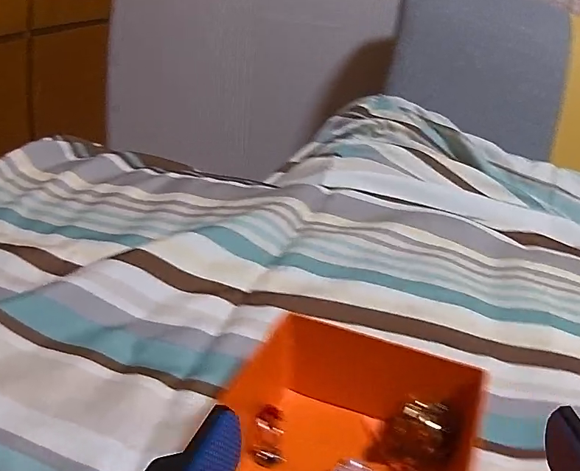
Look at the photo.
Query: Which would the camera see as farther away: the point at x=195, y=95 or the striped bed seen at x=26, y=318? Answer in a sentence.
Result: Of the point at x=195, y=95 and the striped bed seen at x=26, y=318, the more distant from the viewpoint is the point at x=195, y=95.
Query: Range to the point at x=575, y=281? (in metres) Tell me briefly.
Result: The depth of the point at x=575, y=281 is 0.368 m.
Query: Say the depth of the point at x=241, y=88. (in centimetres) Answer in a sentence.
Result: In camera coordinates, the point at x=241, y=88 has a depth of 133.6 cm.
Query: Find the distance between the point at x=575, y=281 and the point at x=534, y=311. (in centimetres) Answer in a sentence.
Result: The distance of the point at x=575, y=281 from the point at x=534, y=311 is about 9.1 cm.
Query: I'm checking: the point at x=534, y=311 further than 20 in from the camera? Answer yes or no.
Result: No
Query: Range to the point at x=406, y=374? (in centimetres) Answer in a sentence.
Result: In camera coordinates, the point at x=406, y=374 has a depth of 20.8 cm.
